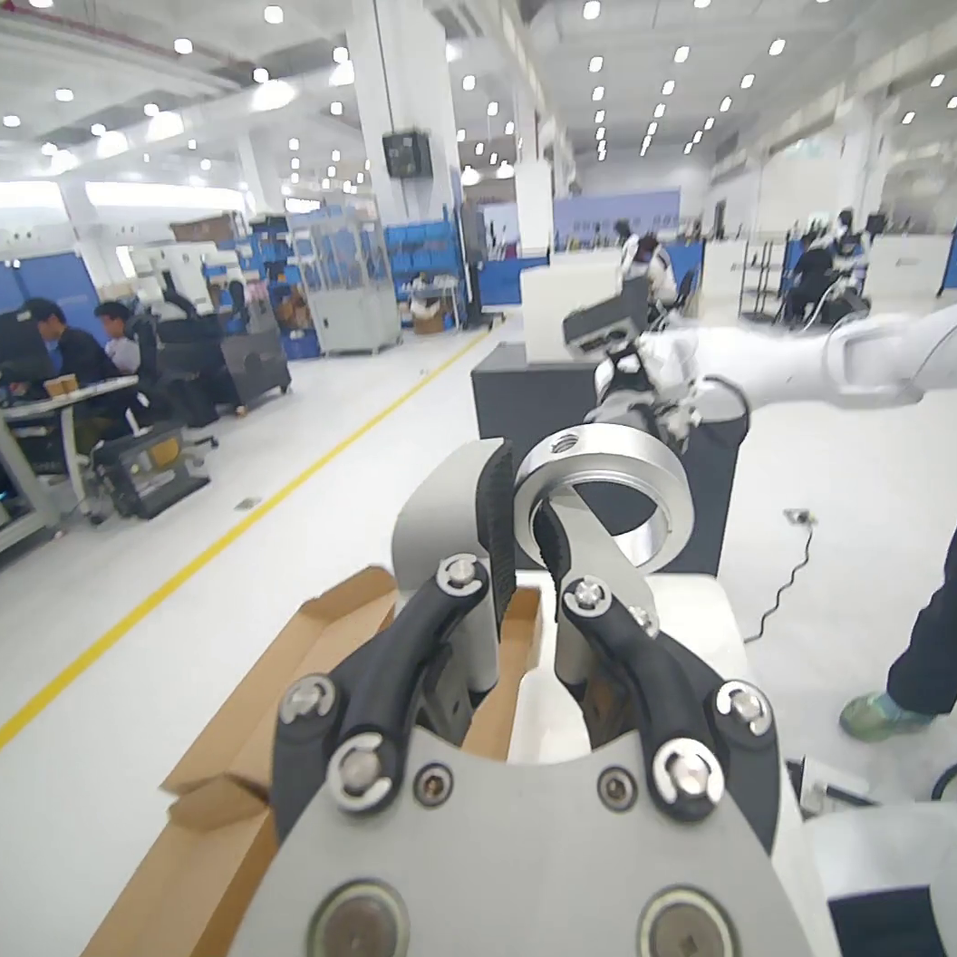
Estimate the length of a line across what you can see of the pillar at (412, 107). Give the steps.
True span ≈ 118.0 cm
Opposite edges: (360, 114), (453, 102)
Span in the image = √((453 - 360)² + (114 - 102)²) = 94 px
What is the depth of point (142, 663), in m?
1.525
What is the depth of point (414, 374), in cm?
490.1
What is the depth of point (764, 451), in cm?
265.3
